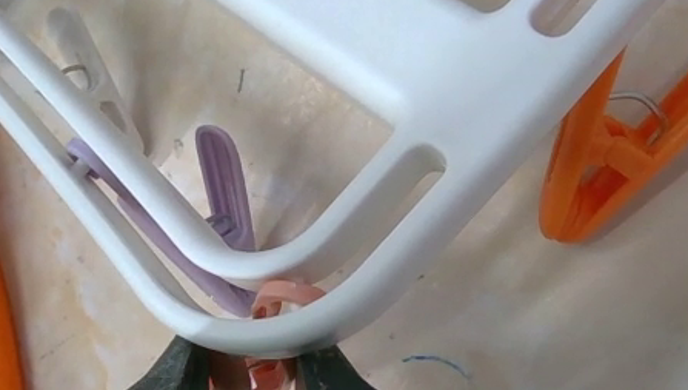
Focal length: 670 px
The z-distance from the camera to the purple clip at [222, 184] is 18 cm.
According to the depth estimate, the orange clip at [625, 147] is 15 cm from the camera.
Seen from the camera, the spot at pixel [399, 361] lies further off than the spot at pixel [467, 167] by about 7 cm.
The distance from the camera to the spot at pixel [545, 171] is 17 cm.
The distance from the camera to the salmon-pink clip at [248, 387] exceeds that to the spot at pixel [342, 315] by 2 cm.
